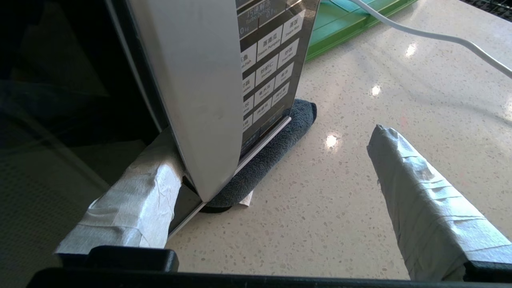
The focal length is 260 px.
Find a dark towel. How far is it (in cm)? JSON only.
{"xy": [271, 152], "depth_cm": 25.5}
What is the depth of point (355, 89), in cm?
34.1
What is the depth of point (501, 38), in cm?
40.7
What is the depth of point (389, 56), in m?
0.38
